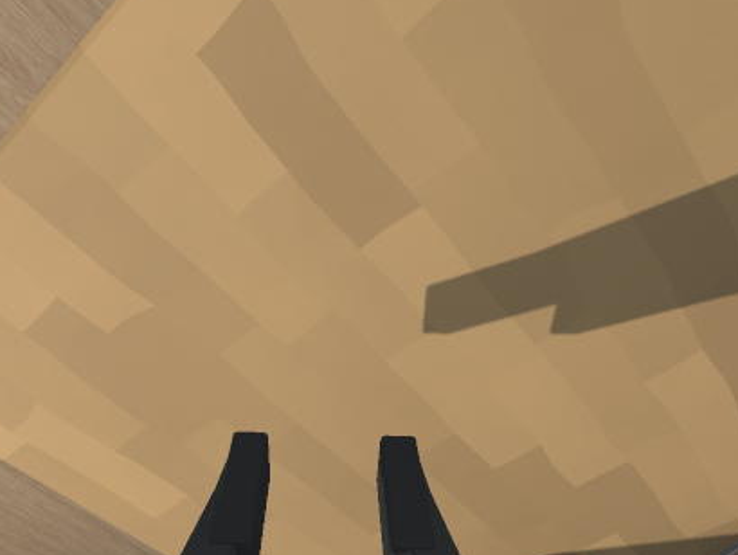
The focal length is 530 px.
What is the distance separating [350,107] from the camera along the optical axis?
0.127m

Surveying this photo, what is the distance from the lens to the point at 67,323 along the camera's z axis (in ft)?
0.487

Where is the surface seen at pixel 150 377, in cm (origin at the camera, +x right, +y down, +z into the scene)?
(-6.9, 3.1, 16.0)

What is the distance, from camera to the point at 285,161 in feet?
0.432

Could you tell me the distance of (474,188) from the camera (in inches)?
5.48

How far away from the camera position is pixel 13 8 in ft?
2.190

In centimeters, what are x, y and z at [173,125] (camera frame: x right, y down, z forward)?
(-4.6, -3.6, 12.5)

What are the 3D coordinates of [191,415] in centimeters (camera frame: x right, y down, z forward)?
(-5.9, 4.6, 16.9)

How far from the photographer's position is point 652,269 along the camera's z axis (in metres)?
0.155

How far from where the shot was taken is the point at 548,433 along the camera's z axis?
0.602 feet

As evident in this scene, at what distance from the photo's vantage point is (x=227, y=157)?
13.0 centimetres

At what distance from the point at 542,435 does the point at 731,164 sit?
0.312 feet

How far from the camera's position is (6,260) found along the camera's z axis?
0.138m
